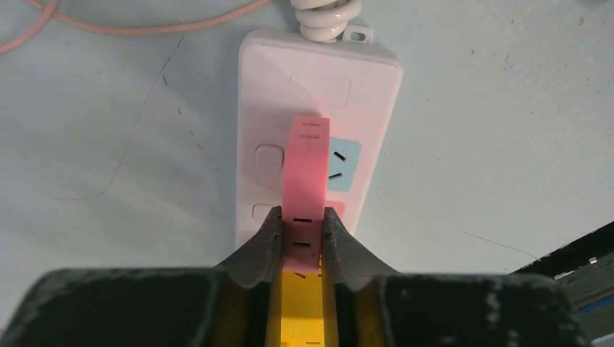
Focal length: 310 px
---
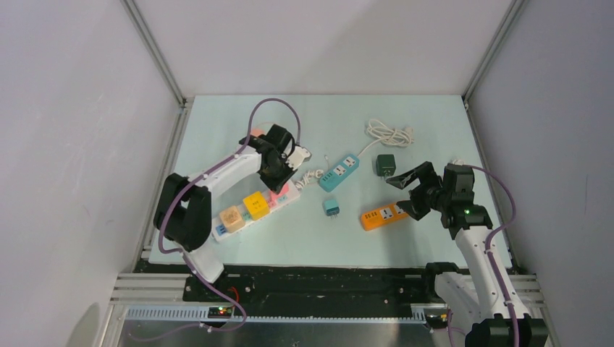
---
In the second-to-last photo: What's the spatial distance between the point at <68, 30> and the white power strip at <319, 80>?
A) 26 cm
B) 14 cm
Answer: B
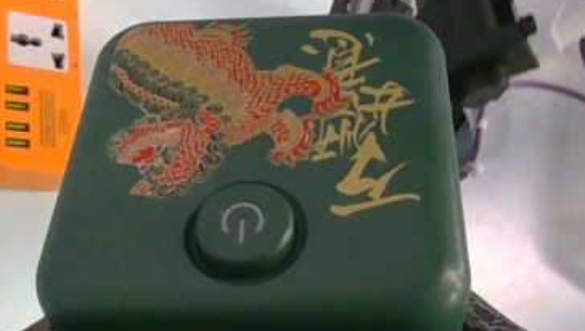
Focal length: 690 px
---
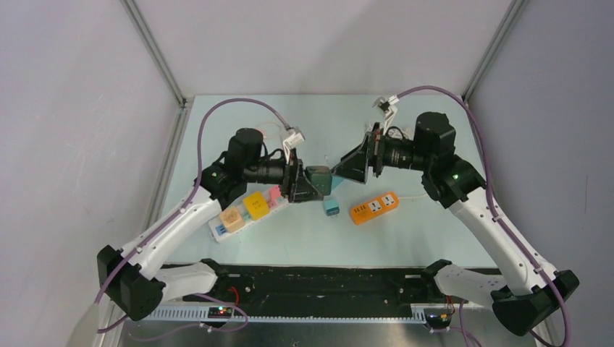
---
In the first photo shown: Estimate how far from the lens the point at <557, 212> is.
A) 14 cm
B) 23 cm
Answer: B
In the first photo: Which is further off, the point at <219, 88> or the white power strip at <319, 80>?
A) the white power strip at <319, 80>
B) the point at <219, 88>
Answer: B
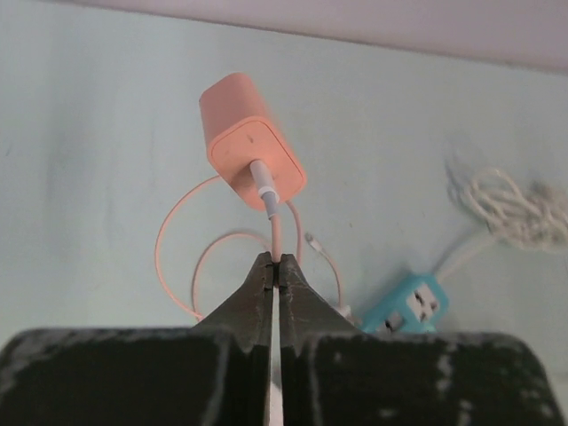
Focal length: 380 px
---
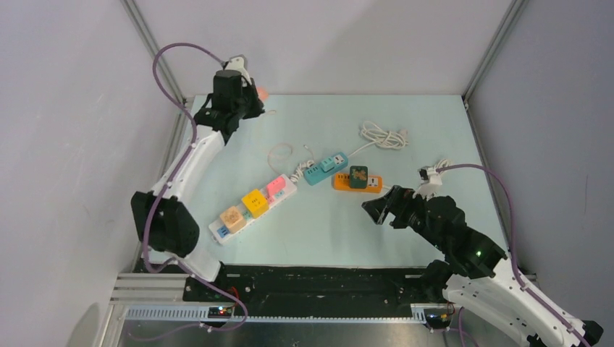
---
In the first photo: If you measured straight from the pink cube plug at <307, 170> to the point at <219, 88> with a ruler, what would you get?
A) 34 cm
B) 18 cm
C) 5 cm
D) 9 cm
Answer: D
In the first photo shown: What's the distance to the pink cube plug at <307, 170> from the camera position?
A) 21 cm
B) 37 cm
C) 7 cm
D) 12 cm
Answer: D
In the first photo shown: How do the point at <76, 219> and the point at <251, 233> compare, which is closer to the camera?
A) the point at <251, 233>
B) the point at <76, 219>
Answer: A
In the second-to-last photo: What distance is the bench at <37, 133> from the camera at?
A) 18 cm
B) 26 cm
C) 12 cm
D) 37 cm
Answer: D
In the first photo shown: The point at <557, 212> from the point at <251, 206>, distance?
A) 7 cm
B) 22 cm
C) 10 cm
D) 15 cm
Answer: B
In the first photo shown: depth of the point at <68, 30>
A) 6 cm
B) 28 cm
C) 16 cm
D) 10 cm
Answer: C
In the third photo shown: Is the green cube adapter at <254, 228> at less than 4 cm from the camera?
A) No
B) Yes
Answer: A
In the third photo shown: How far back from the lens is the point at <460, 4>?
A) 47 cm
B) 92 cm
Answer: A
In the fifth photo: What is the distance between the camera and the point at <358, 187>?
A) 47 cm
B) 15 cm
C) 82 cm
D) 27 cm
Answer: A
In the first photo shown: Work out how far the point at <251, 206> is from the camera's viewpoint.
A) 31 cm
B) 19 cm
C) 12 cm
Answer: B
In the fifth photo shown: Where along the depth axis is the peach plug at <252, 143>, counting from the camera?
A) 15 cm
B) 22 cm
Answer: A
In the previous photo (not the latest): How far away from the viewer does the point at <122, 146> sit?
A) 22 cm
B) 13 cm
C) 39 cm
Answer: C
